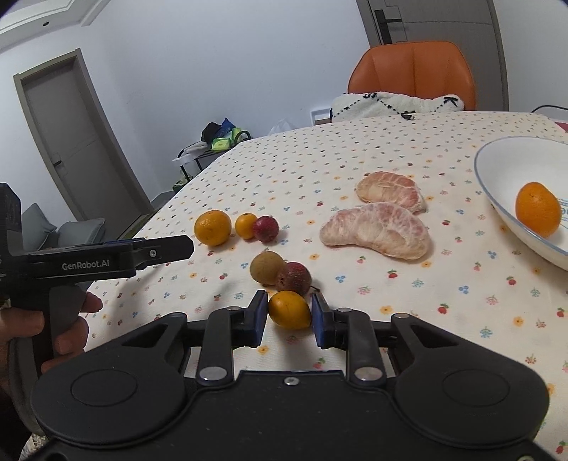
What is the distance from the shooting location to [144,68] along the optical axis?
1733 mm

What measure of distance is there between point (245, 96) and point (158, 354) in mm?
1994

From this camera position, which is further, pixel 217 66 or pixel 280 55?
pixel 217 66

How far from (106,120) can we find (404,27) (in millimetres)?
2700

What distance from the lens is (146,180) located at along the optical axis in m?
2.539

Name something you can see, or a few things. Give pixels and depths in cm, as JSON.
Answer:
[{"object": "small yellow fruit", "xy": [289, 309], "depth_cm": 12.7}, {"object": "bowl", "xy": [497, 184], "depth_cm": 18.5}]

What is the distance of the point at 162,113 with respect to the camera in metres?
2.006

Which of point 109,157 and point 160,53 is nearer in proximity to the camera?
point 160,53

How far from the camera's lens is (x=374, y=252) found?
0.199 metres

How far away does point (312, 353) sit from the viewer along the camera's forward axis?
0.482ft

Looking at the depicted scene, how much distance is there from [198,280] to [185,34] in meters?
2.132

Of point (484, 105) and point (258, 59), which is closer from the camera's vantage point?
point (484, 105)

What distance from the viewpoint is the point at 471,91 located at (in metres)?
0.573

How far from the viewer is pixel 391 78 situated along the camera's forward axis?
0.793m

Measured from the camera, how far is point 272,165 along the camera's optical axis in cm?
41.4

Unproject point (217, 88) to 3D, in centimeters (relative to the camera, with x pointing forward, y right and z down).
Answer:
(173.7, -56.2, -111.0)

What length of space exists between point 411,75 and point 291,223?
857 millimetres

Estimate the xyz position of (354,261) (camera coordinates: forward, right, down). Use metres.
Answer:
(0.198, 0.048, 0.020)
